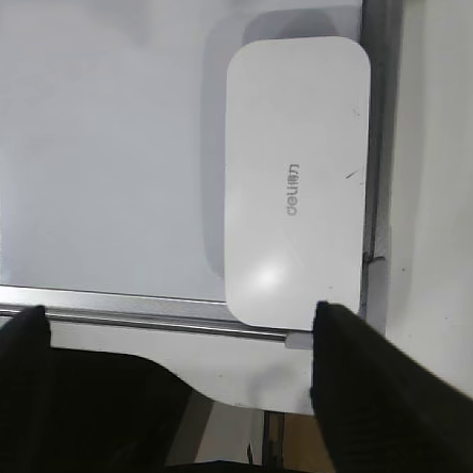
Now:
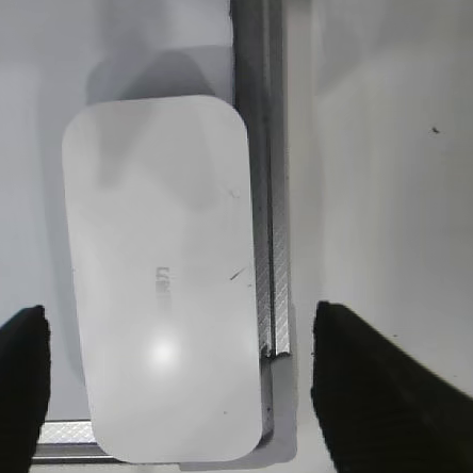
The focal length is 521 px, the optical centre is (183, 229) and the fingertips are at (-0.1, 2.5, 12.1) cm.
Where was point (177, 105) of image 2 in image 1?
[317, 44]
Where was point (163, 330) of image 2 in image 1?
[289, 218]
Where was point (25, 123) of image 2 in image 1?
[193, 60]
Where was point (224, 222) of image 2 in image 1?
[345, 133]
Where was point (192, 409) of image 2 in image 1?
[304, 282]
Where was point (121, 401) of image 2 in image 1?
[253, 273]
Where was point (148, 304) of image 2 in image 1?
[279, 194]
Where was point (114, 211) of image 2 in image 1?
[260, 122]
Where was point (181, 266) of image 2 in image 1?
[308, 166]
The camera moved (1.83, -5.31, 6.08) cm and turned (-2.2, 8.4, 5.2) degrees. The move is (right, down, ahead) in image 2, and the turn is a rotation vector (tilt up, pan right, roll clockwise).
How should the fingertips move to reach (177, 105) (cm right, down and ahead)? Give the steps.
Same point in image 1: (317, 44)
Lens distortion: small
Corrected for the turn = (317, 44) rotated by (2.2, -8.4, -5.2) degrees = (222, 18)
Disparity in y = 18 - 105 = -87 px
Pixels from centre = 18 - 229 = -211 px
Depth = (focal length * move down - pixels from centre * move ahead) / disparity = (521 * (-5.31) - (-211) * 6.08) / (-87) = (-2766.51 - (-1282.88)) / (-87) = -1483.63 / (-87) = 17.1 cm
Right of the camera = (x - centre x) * depth / focal length = (177 - 183) * 17.1 / 521 = -0.2 cm
Down from the camera = (y - centre y) * depth / focal length = (105 - 229) * 17.1 / 521 = -4.1 cm
Offset = (right, down, depth) - fingertips = (-0.2, -4.1, 17.1) - (-0.1, 2.5, 12.1) = (-0.1, -6.6, 5.0) cm
Between the fingers? no
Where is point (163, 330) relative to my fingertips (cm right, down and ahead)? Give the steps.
Same point in image 1: (289, 218)
Lens distortion: small
Corrected for the turn = (289, 218) rotated by (2.2, -8.4, -5.2) degrees = (209, 192)
Disparity in y = 192 - 330 = -138 px
Pixels from centre = 192 - 229 = -37 px
Depth = (focal length * move down - pixels from centre * move ahead) / disparity = (521 * (-5.31) - (-37) * 6.08) / (-138) = (-2766.51 - (-224.96)) / (-138) = -2541.55 / (-138) = 18.4 cm
Right of the camera = (x - centre x) * depth / focal length = (163 - 183) * 18.4 / 521 = -0.7 cm
Down from the camera = (y - centre y) * depth / focal length = (330 - 229) * 18.4 / 521 = 3.6 cm
Offset = (right, down, depth) - fingertips = (-0.7, 3.6, 18.4) - (-0.1, 2.5, 12.1) = (-0.6, 1.1, 6.3) cm
Between the fingers? no
